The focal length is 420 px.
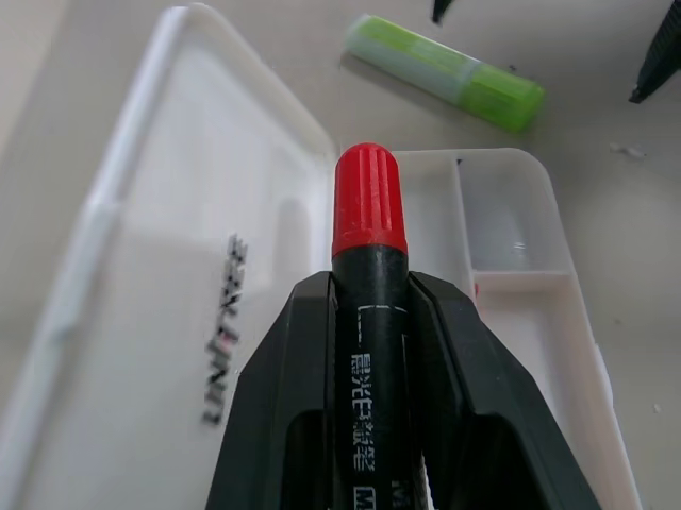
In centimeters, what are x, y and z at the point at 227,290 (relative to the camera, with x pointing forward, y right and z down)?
(12.7, -3.4, 1.0)

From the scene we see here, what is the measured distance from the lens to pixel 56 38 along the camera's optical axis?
0.954 feet

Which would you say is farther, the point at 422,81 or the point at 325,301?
the point at 422,81

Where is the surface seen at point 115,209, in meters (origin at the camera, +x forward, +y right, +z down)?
(0.099, -0.054, -0.011)

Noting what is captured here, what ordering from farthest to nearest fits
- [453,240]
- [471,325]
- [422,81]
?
[422,81] > [453,240] > [471,325]

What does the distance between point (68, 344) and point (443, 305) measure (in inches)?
2.99

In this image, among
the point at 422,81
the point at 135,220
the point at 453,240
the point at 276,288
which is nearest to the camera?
the point at 135,220

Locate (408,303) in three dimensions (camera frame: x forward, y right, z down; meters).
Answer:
(0.088, 0.014, 0.010)

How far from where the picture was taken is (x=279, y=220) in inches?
6.08

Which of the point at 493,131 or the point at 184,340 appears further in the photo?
the point at 493,131

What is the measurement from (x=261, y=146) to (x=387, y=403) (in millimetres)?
111

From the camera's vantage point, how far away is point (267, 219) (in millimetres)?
149

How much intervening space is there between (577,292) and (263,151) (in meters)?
0.132

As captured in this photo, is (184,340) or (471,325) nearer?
(471,325)

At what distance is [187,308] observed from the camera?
11.3 cm

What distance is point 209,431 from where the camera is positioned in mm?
111

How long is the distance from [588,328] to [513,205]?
0.204 ft

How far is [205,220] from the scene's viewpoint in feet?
0.412

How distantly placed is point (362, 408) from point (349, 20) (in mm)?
261

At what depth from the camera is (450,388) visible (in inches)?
2.40

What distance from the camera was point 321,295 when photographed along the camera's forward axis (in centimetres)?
8.2

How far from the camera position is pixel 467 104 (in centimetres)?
21.7

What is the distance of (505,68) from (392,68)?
6.3cm
